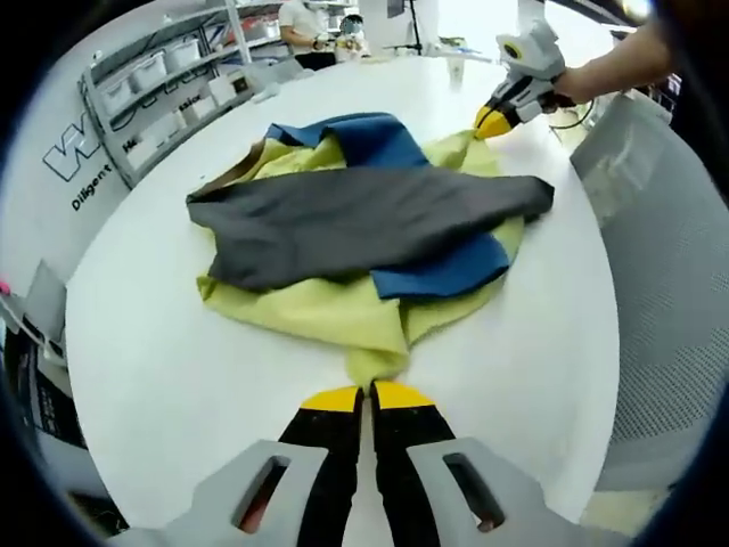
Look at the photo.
which is deeper the garment at pixel (365, 233) or the point at (526, 447)
the garment at pixel (365, 233)
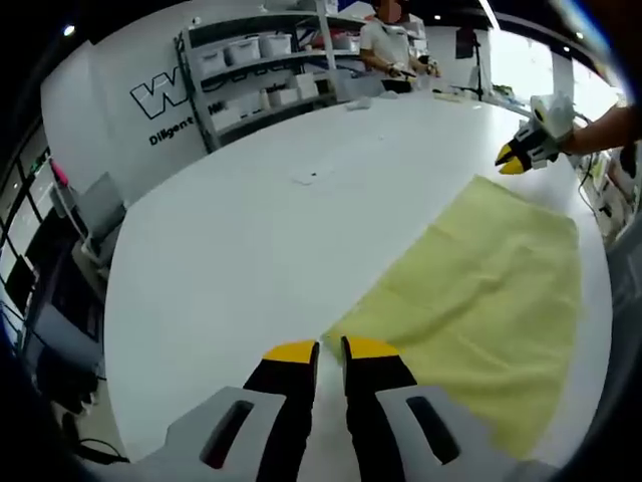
which is deeper the point at (337, 194) or the white table at pixel (251, 251)
the point at (337, 194)
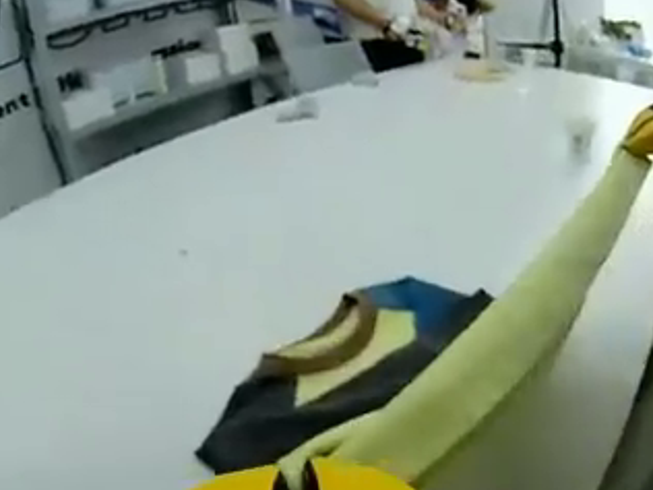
which is deeper the garment at pixel (488, 338) or the point at (160, 484)
the point at (160, 484)
